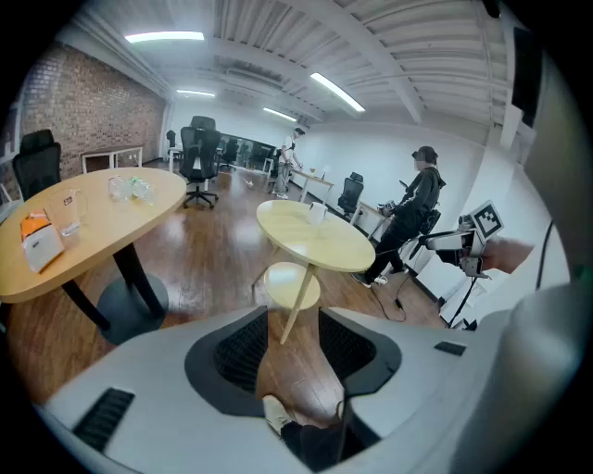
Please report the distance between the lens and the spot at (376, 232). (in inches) Approximately 111.3 in.
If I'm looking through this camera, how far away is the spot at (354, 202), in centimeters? About 307.9 cm from the camera.
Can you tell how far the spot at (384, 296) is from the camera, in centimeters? That's 142.3 cm.
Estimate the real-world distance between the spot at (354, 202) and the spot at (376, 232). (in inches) Best guess: 34.0 in.
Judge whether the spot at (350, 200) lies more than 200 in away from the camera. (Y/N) N
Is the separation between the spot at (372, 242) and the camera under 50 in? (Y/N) N
